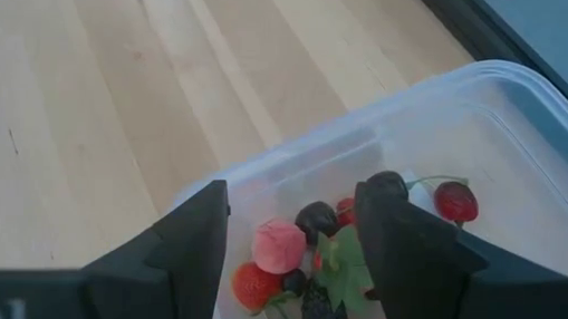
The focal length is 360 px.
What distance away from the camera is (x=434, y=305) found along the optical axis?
0.07m

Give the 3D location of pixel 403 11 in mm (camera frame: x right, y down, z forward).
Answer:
(88, -110, 271)

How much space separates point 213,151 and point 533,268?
0.19 metres

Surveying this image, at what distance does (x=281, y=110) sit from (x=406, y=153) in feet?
0.27

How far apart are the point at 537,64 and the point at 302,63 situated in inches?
5.89

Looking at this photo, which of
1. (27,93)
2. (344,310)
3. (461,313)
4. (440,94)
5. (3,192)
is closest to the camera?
(461,313)

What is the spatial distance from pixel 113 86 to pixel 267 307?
0.18m

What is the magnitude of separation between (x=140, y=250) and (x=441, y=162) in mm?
206

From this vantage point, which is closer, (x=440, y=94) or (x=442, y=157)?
(x=440, y=94)

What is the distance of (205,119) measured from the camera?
0.24m

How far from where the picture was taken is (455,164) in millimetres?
230

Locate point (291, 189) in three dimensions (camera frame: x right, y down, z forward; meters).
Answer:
(0.004, 0.018, 0.222)

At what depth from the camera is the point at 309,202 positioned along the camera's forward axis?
8.65 inches

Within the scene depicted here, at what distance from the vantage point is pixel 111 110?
0.24 m

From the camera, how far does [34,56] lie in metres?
0.25

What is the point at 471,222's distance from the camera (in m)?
0.22

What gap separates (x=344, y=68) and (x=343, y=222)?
4.40 inches

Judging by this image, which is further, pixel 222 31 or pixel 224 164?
pixel 222 31

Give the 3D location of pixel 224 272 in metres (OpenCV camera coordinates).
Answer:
(-0.034, 0.064, 0.204)

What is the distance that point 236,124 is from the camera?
0.780 ft

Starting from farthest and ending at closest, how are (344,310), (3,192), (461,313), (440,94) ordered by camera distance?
(3,192) > (344,310) > (440,94) > (461,313)

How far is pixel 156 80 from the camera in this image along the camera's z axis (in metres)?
0.25

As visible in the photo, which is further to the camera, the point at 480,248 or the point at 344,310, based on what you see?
the point at 344,310
